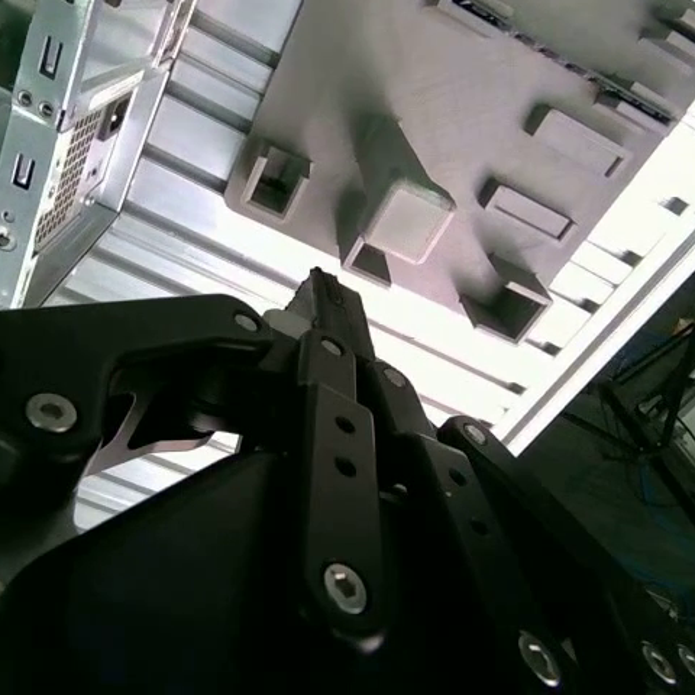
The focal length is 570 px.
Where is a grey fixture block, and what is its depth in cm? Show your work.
Location: (600, 155)
Edges: (531, 115), (620, 167)
Apparent size = √((620 − 531)² + (167 − 115)²) = 103 px
True size ≈ 5.9 cm
Distance = focal length × true size ÷ apparent size = 570 × 5.9 ÷ 103 = 32.7 cm
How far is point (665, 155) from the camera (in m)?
0.336
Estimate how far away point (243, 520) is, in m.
0.076
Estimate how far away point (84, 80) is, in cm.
18.0
